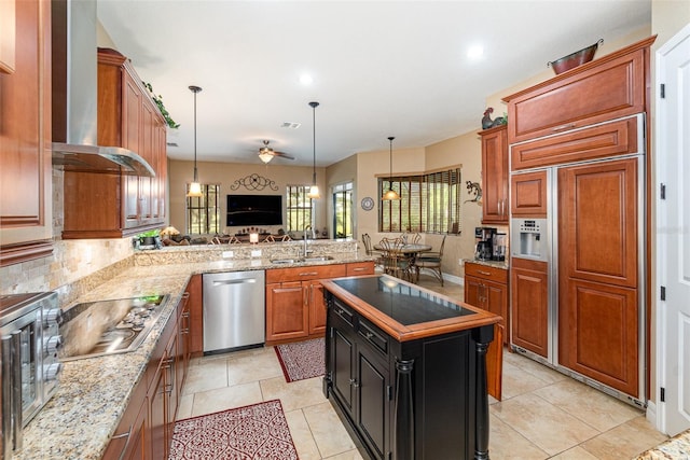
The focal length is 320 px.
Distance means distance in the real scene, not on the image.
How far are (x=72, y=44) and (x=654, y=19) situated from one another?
11.5 ft

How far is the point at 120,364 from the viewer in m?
1.22

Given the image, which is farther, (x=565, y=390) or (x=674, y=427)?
(x=565, y=390)

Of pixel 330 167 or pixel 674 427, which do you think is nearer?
pixel 674 427

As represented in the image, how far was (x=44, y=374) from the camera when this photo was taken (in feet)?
3.06

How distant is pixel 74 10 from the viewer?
5.04 feet

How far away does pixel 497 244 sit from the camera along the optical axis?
153 inches

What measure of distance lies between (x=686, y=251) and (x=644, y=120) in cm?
99

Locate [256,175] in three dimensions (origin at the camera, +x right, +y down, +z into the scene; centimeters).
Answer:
(-279, -173, 1001)

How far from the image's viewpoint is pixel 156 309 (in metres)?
1.89

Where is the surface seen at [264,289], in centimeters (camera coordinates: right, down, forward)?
(-85, 63, 339)

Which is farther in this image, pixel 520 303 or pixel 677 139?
pixel 520 303

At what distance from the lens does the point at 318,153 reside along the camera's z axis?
8.35 m

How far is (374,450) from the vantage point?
1750 millimetres

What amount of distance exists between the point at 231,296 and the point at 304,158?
6465 mm

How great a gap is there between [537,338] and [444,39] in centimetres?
288

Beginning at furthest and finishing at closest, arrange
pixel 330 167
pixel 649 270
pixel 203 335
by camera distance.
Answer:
pixel 330 167 > pixel 203 335 > pixel 649 270

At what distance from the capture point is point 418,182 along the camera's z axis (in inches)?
309

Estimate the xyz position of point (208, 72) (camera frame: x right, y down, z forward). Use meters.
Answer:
(-1.51, -1.75, 3.54)

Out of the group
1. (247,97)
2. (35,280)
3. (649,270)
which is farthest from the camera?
(247,97)

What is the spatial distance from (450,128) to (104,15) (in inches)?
205

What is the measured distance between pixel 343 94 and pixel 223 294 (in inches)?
114

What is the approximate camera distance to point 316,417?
230 cm
